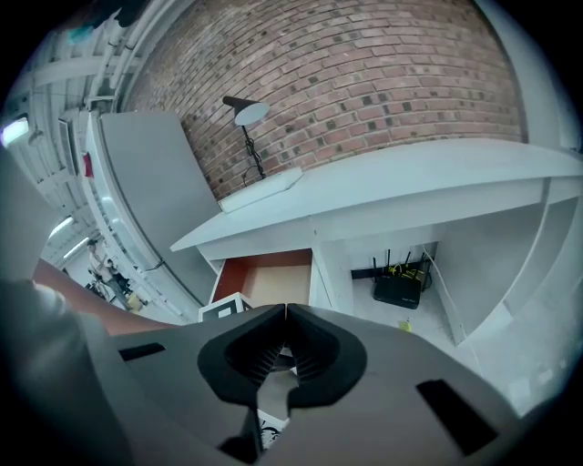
> The spot at pixel (299, 308) is less than 16 centimeters from camera, true?
yes
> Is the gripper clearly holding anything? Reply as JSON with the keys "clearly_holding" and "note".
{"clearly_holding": false, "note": "Nothing is plainly gripped, though a pale object with dark markings shows just below the jaws."}
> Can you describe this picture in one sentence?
A fisheye view past a dark gripper shows a white desk with an open drawer and a lamp on top, set against a brick wall, with a black router with antennas underneath.
> Of the spot at pixel (397, 210) and the black router near (400, 290), which lies nearer to the camera? Use a full sentence.
The nearer to the camera, of the spot at pixel (397, 210) and the black router near (400, 290), is the spot at pixel (397, 210).
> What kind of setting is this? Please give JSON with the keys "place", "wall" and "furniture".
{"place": "indoor room", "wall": "brick", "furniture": "white desk"}
> Please report the distance between the lens and the lamp near (244, 114). No need to be exact. Use a full sentence.
The camera is separated from the lamp near (244, 114) by 38 centimeters.
> How far is it from the lamp near (244, 114) over to the black router near (400, 290)? No need to be exact. Use a full sentence.
From the lamp near (244, 114) to the black router near (400, 290) it is 108 centimeters.
